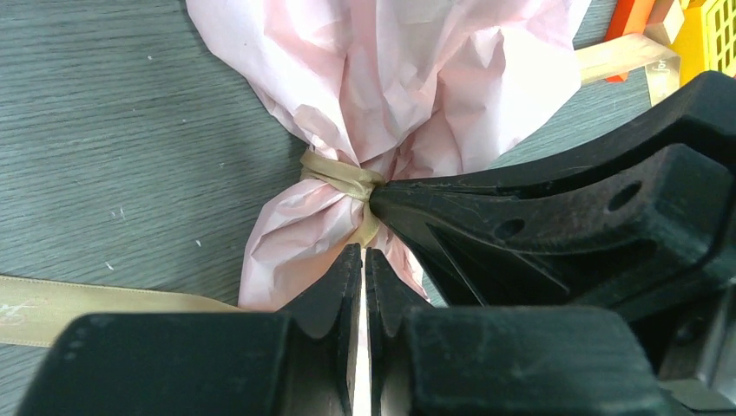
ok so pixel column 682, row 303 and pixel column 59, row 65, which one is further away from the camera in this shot pixel column 59, row 65
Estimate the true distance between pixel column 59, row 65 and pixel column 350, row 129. roughly 10.6cm
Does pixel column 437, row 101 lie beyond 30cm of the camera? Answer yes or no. no
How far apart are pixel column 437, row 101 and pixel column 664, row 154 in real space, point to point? roughly 10.7cm
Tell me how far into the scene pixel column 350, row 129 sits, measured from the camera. roughly 15.1cm
